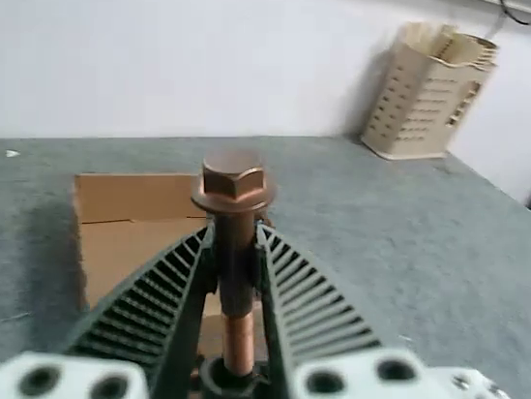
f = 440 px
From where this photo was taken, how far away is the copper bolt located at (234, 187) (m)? approx. 0.108 m
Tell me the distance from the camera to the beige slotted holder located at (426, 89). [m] approx. 0.635 m
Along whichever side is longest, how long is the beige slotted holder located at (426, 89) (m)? approx. 0.219 m
